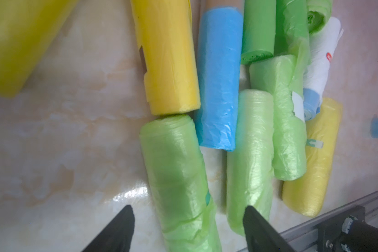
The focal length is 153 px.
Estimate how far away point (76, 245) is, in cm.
12.8
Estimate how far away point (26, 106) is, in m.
0.112
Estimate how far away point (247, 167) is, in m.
0.154
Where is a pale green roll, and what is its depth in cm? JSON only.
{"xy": [176, 161], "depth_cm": 11.8}
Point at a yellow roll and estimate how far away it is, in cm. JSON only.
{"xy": [168, 52], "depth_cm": 11.4}
